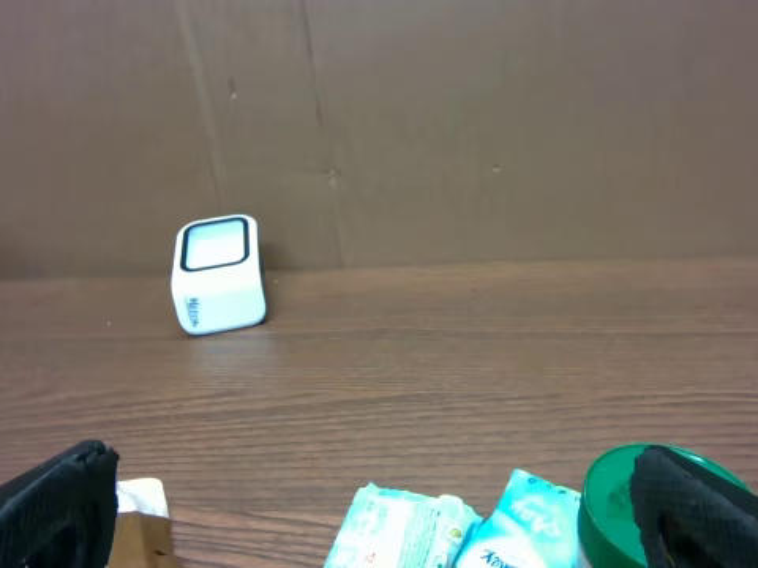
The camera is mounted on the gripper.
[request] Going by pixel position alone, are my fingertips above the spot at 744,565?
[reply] Yes.
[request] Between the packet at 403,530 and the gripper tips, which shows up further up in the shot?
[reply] The gripper tips.
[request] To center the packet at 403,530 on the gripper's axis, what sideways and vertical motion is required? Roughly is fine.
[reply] Right by 1 cm and down by 16 cm.
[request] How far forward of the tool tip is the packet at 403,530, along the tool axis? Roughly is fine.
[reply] Around 12 cm.
